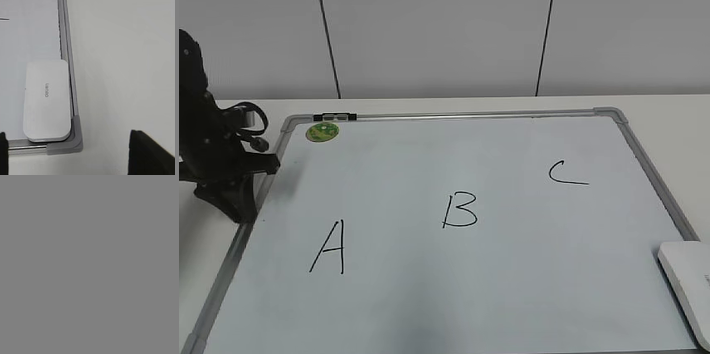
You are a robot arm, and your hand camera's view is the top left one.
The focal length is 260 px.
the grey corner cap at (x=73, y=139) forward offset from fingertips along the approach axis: 17 centimetres
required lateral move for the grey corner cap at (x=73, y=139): right
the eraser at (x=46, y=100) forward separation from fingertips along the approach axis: 22 centimetres
